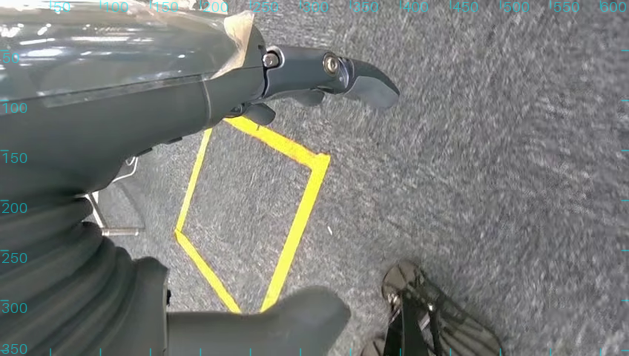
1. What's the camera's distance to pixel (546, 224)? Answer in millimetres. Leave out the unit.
467
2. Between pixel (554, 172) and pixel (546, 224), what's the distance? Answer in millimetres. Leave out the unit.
78
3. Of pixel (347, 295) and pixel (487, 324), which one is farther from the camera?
pixel (347, 295)
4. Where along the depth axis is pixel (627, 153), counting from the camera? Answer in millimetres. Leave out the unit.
418
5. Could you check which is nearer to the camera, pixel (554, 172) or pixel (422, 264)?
pixel (554, 172)
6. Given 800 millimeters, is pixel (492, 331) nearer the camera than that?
Yes
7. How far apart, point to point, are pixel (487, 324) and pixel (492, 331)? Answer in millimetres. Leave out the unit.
13
